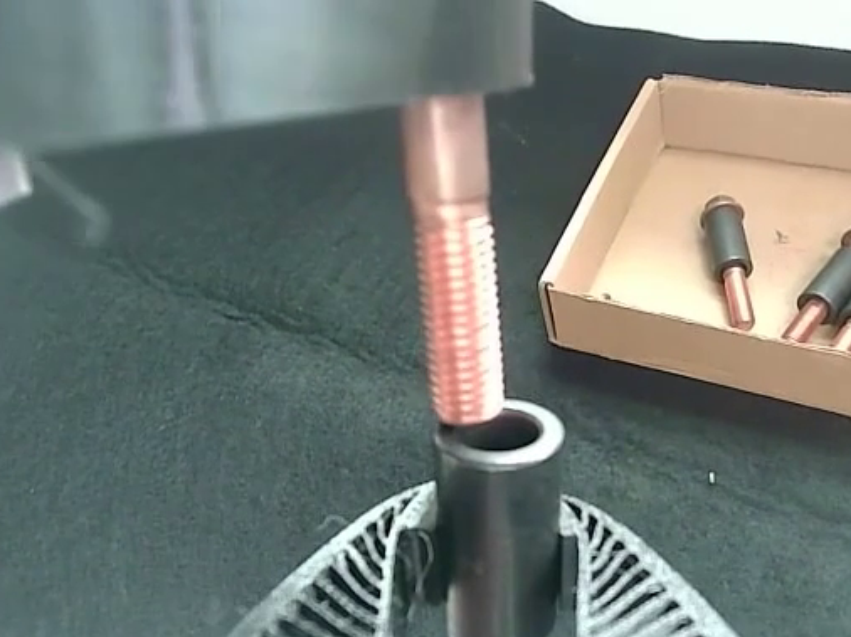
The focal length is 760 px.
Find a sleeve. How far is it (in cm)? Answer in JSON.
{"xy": [503, 573], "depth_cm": 11.9}
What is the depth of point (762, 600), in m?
0.275
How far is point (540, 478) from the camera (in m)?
0.114
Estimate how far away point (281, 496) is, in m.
0.323
